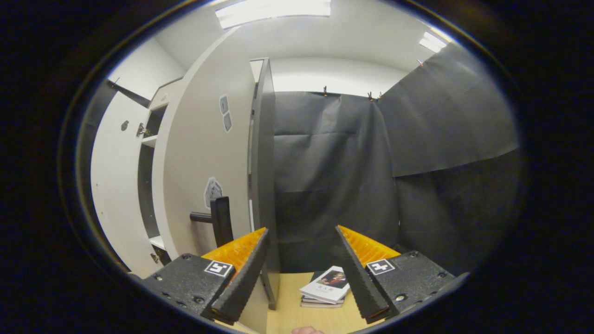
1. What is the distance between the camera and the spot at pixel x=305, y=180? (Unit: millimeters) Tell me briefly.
Maybe 817 millimeters.
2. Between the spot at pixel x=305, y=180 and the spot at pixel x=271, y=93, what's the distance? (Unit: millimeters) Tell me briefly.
Approximately 535 millimeters.
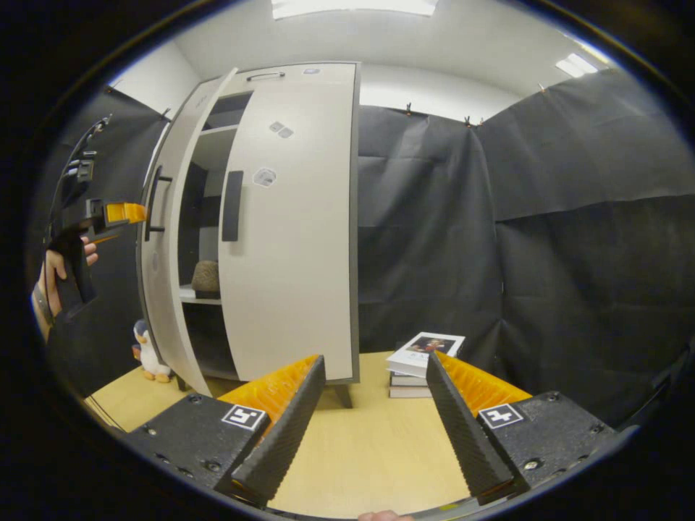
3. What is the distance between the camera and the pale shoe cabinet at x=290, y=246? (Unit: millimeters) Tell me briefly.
Maybe 408 millimeters.
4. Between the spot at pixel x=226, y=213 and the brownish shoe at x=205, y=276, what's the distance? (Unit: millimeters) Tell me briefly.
Approximately 144 millimeters.
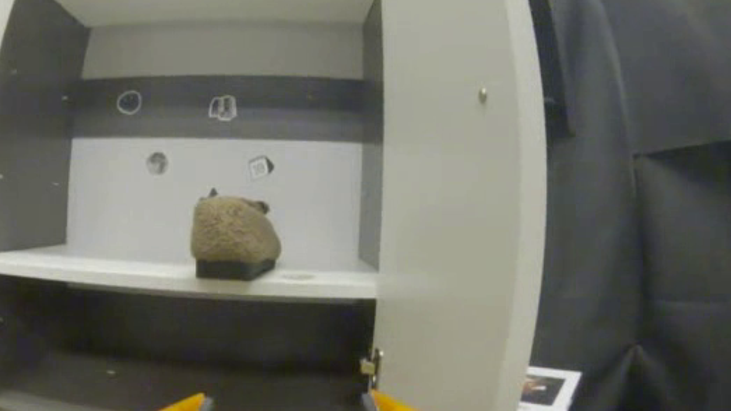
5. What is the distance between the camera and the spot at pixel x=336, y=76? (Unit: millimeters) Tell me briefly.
Maybe 701 millimeters.
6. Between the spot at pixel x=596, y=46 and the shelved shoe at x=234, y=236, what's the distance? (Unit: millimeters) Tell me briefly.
Approximately 1149 millimeters.
